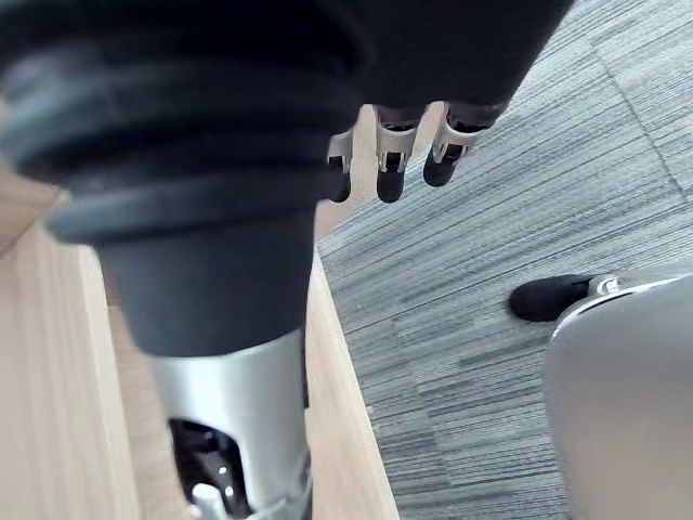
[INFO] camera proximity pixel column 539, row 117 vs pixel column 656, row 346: pixel column 656, row 346
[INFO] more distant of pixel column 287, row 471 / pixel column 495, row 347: pixel column 495, row 347
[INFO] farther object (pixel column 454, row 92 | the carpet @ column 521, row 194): carpet @ column 521, row 194
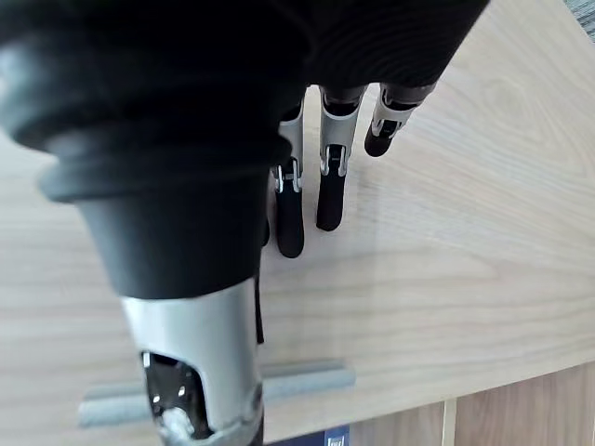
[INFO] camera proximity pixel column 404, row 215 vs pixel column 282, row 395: pixel column 282, row 395
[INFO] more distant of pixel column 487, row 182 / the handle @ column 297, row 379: pixel column 487, row 182
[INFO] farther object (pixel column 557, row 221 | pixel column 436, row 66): pixel column 557, row 221
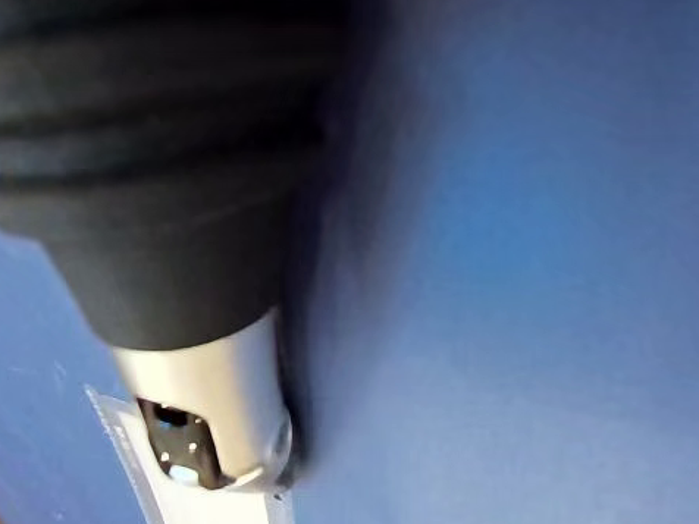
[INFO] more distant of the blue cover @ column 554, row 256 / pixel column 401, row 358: pixel column 401, row 358
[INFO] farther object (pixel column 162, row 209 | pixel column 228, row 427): pixel column 228, row 427
